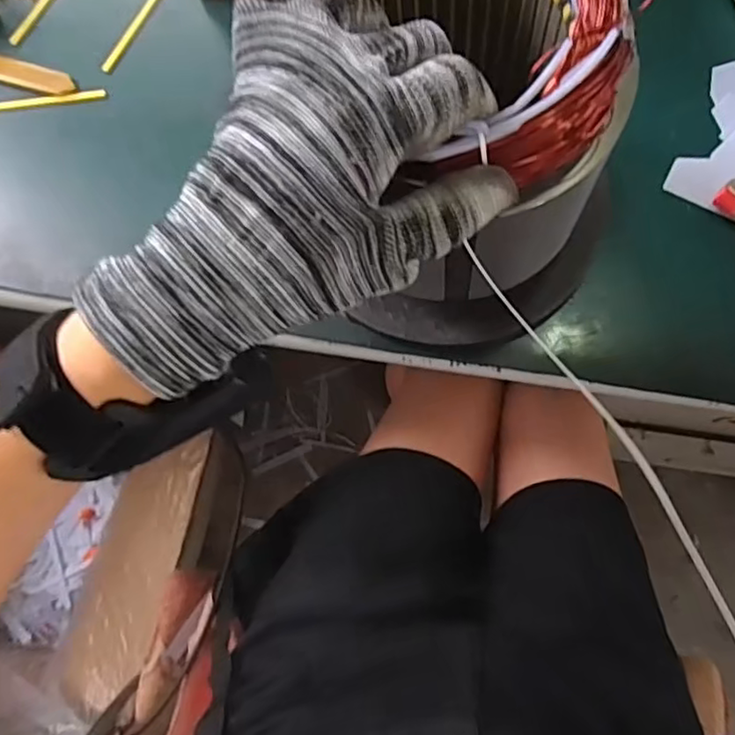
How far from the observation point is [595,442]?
1.832 ft

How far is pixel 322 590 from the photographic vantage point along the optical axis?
0.485 m

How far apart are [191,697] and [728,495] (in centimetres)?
86.1

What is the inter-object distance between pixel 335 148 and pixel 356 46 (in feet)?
0.120

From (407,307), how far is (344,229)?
0.176 m

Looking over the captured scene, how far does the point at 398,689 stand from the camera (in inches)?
16.94

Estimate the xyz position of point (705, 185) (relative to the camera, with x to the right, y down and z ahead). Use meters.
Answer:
(0.218, -0.118, 0.369)

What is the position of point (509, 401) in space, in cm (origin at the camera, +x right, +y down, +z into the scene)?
(13.9, 3.2, 58.9)

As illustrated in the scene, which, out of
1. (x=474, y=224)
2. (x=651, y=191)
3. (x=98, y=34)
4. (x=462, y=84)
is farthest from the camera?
(x=98, y=34)

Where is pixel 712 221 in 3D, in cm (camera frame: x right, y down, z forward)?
(21.9, -9.3, 36.3)

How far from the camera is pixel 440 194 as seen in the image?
0.210 metres

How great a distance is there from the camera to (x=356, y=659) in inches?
17.72

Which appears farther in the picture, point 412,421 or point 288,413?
point 288,413

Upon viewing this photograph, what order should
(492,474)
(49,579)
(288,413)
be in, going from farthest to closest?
(288,413), (49,579), (492,474)

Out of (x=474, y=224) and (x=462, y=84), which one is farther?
(x=474, y=224)

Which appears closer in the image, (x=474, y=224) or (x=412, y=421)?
(x=474, y=224)

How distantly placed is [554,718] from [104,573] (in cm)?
55.8

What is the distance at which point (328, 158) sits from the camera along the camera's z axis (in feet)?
0.614

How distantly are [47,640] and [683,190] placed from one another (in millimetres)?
930

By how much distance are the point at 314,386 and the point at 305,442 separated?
96 millimetres

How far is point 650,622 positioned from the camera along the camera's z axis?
18.81 inches

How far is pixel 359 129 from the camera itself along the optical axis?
18.5cm

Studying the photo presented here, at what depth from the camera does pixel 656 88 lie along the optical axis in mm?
390
